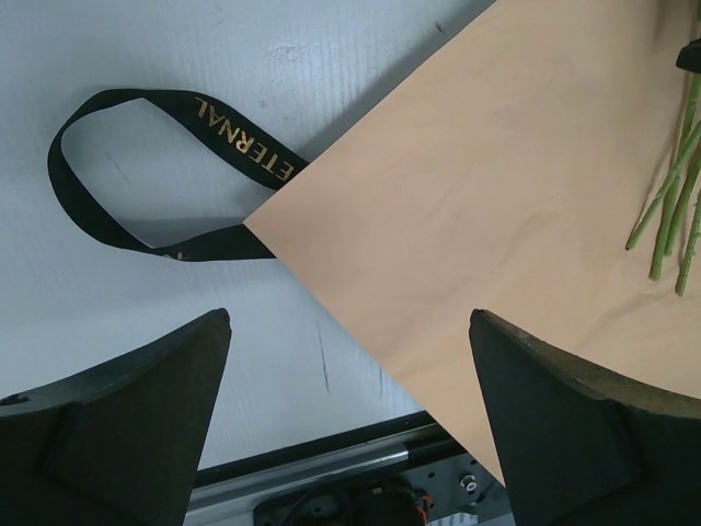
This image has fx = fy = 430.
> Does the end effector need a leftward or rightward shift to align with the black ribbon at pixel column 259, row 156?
That's left.
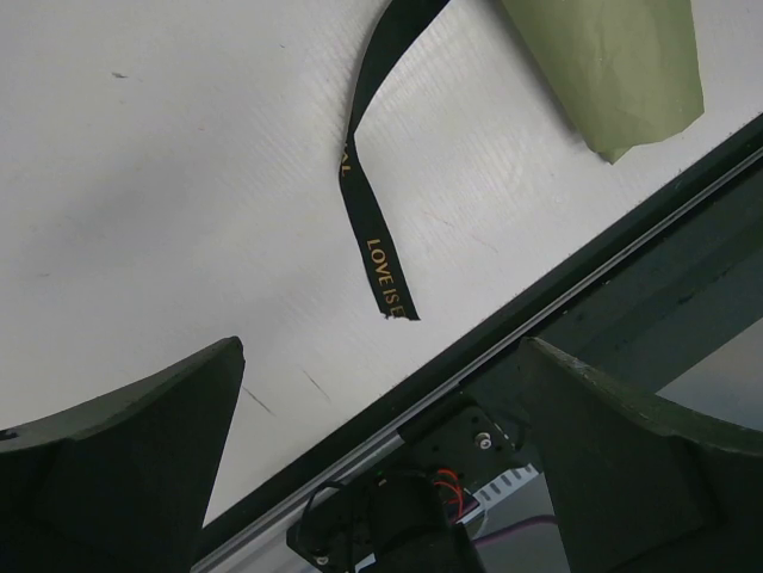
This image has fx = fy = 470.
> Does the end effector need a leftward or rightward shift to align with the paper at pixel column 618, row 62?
That's right.
